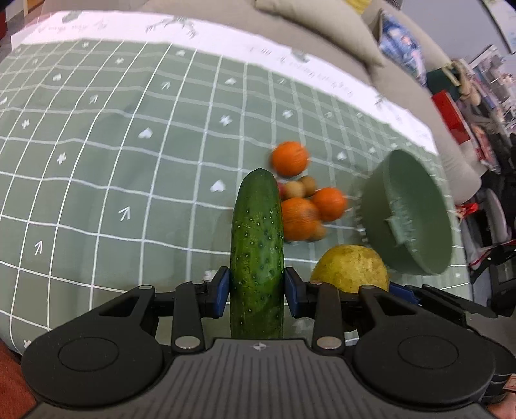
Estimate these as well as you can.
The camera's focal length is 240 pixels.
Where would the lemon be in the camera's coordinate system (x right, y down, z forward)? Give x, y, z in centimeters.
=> (5.9, 3.5, 15.7)
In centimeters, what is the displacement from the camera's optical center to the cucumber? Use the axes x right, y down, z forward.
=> (-0.2, 2.6, 13.8)
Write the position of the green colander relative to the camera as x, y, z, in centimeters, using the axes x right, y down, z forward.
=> (26.6, 0.8, 38.3)
